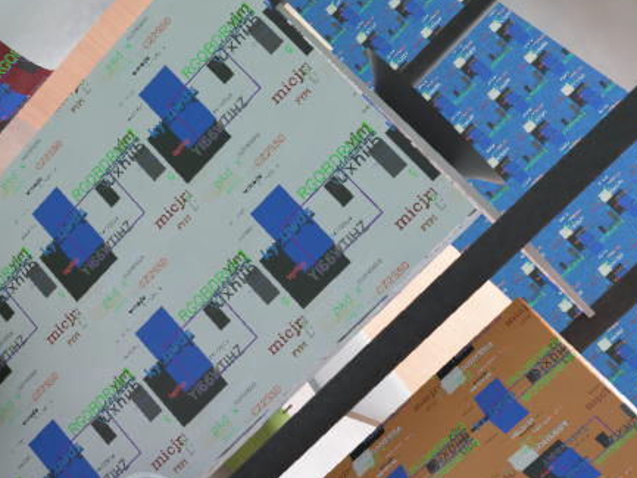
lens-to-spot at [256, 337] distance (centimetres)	38.3
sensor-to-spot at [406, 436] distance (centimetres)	44.2
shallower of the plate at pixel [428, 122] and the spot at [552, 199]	spot at [552, 199]
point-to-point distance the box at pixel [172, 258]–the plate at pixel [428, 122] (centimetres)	24.4
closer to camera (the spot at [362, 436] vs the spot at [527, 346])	spot at [527, 346]
